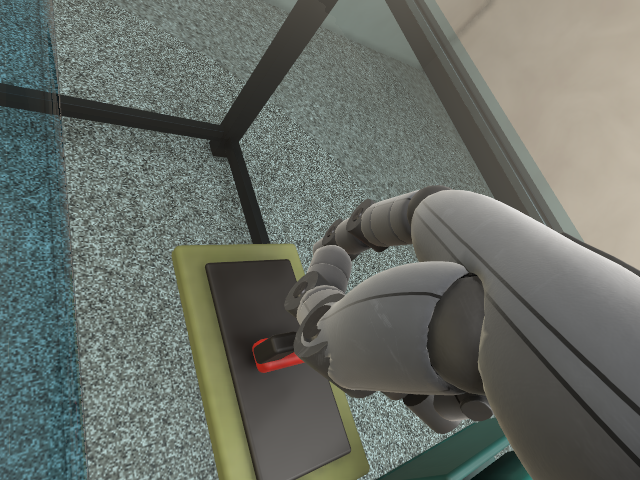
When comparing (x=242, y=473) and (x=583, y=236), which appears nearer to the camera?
(x=242, y=473)

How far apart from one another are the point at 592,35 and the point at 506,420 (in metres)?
2.920

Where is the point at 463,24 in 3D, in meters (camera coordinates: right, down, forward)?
(0.985, -1.480, 2.847)

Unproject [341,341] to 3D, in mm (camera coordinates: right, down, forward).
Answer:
(5, 26, 106)

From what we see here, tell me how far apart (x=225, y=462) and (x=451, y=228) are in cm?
13.5

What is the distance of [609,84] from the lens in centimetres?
224.0

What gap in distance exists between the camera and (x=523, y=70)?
2.580 m

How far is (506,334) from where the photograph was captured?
70 millimetres

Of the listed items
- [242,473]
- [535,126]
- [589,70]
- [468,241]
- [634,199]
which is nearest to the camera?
[468,241]

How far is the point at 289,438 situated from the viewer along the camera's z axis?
185 millimetres

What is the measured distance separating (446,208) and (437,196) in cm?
1.2

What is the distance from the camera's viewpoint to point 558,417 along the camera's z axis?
5.8 centimetres

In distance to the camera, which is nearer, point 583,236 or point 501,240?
point 501,240

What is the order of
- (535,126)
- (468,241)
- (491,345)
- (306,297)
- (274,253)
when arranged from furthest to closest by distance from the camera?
(535,126), (274,253), (306,297), (468,241), (491,345)

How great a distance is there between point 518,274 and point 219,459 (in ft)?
0.485

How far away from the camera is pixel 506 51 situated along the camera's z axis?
2.659 metres

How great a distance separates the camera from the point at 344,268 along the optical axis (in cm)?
16.5

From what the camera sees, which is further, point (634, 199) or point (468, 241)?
point (634, 199)

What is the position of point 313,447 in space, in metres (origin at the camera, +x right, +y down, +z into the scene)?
(-0.003, 0.095, 0.189)

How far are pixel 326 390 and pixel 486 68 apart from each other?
9.961 feet

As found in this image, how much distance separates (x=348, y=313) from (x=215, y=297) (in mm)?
110

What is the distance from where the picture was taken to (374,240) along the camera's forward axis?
168mm

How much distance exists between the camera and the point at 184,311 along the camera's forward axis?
0.195 metres
